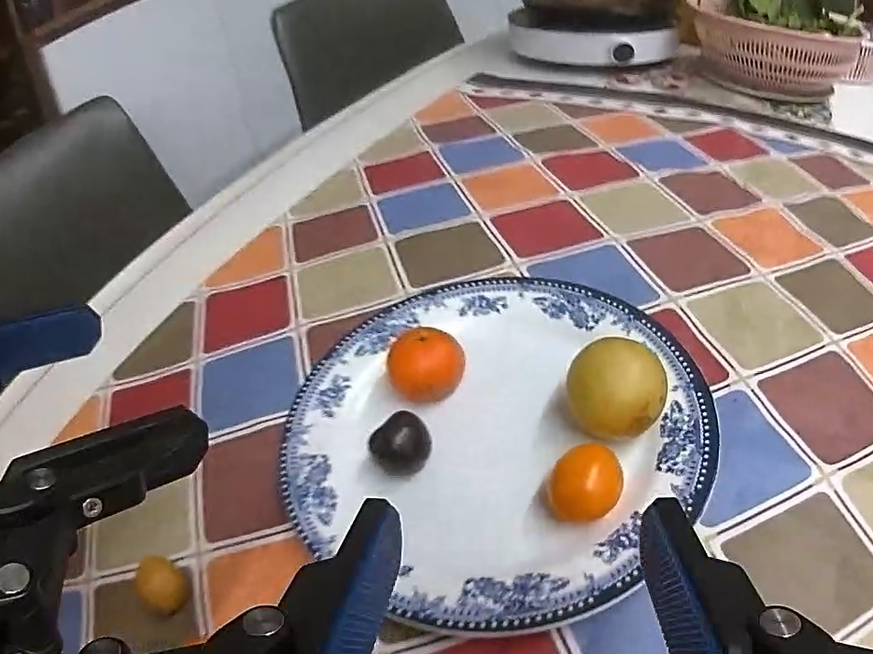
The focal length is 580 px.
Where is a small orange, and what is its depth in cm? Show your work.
Location: (584, 482)
Endpoints: (583, 444), (583, 523)
Span in the image = 523 - 444 = 79 px
Real span ≈ 3.4 cm
Distance from the camera = focal length × real span / span in the image = 580 × 3.4 / 79 = 25.0 cm
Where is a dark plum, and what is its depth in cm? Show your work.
Location: (401, 440)
Endpoints: (380, 467), (424, 423)
Span in the image = √((424 - 380)² + (467 - 423)²) = 62 px
Real span ≈ 2.9 cm
Distance from the camera = focal length × real span / span in the image = 580 × 2.9 / 62 = 27.1 cm
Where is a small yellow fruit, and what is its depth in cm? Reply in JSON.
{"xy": [160, 583], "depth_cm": 21.0}
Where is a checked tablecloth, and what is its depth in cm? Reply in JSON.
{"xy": [839, 387], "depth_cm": 29.6}
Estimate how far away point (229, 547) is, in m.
0.246
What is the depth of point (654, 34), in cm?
64.8
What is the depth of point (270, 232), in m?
0.449
